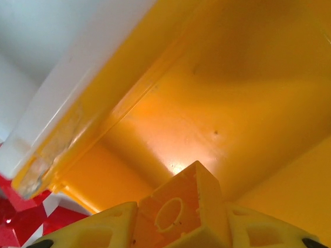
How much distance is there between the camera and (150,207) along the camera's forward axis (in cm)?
8.2

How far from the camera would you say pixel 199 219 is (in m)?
0.064

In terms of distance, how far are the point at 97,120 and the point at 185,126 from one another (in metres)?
0.083

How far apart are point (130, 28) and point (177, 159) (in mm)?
109

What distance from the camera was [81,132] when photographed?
74mm

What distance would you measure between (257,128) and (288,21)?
0.199 feet

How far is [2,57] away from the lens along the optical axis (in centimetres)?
15.6

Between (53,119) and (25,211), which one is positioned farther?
(25,211)

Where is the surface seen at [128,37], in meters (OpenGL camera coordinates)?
(-0.010, 0.023, -0.062)

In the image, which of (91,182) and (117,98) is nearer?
(117,98)

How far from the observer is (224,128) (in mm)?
144

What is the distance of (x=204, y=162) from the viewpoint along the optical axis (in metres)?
0.155

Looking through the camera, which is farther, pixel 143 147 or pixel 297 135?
pixel 143 147

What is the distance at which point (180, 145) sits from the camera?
15.3 cm

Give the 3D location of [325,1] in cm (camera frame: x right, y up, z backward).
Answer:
(7.9, 6.0, -11.1)

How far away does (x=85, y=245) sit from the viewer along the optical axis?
64 mm

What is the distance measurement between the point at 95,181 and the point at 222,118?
8.6 cm
